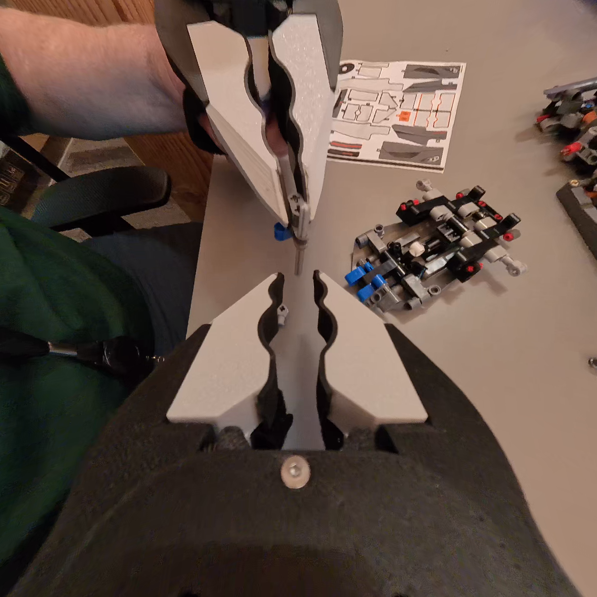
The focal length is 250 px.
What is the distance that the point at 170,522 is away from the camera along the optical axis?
43 millimetres

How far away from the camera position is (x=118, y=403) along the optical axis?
196 mm

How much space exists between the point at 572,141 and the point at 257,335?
0.32 m

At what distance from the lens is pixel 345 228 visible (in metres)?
0.22

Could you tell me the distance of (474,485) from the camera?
0.05 meters

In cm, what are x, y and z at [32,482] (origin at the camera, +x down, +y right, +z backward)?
(10.7, -15.5, -14.6)

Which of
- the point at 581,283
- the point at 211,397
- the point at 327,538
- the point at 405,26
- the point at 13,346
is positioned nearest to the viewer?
the point at 327,538

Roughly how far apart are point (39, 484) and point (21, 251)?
0.511 ft

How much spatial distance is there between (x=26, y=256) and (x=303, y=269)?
0.21 m

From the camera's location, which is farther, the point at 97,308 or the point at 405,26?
the point at 405,26

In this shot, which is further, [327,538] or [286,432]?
[286,432]

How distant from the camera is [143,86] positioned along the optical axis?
0.21 meters

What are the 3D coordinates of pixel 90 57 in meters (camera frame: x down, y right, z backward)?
(-0.202, -0.175, -0.210)

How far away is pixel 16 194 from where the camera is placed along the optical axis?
1399mm

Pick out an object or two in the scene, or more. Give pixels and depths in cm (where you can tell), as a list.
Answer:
- tiny grey connector (282,313)
- sticker sheet (397,113): 26.4 cm

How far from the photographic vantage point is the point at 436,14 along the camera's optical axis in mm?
314

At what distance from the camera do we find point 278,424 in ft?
0.57

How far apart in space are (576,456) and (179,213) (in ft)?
4.62
